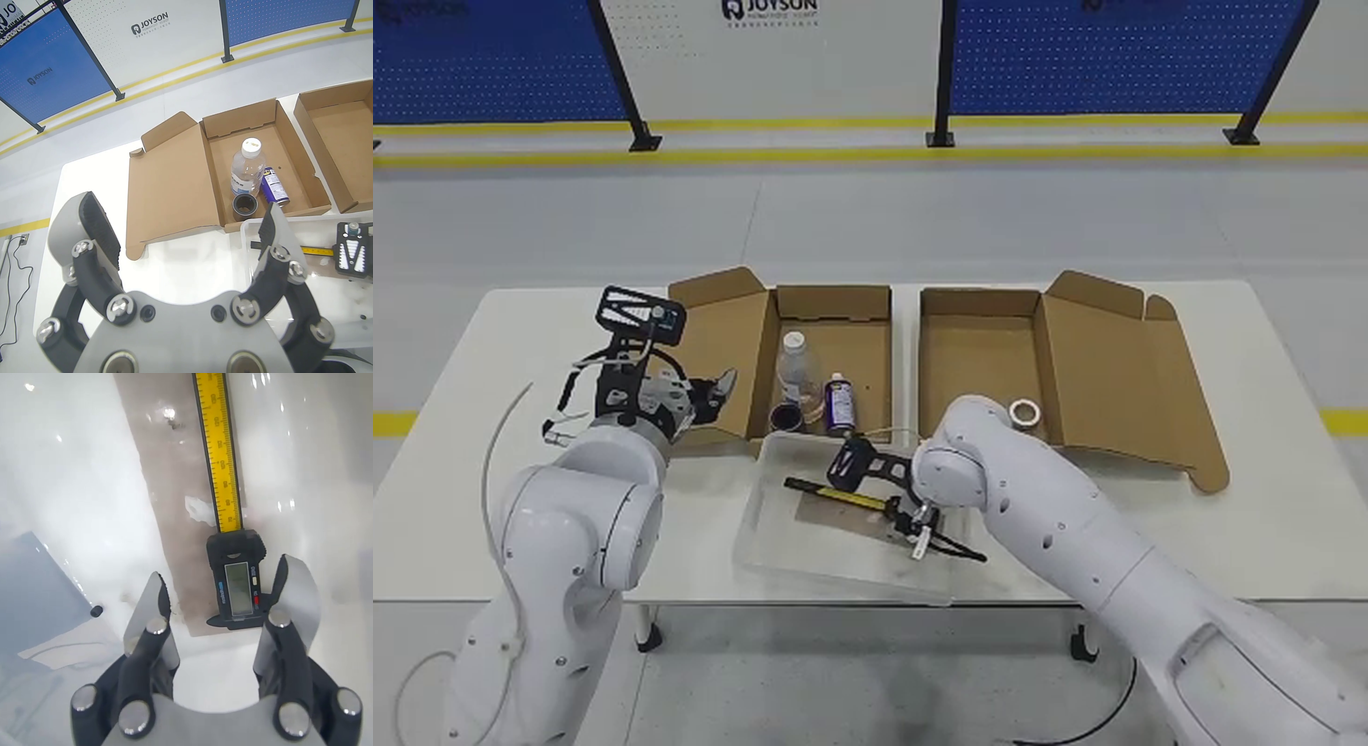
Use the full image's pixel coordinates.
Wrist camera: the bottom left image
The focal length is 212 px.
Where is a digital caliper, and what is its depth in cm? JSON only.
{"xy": [236, 585], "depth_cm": 12.6}
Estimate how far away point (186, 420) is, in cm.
11.0
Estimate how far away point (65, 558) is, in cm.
14.9
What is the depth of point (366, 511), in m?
0.128
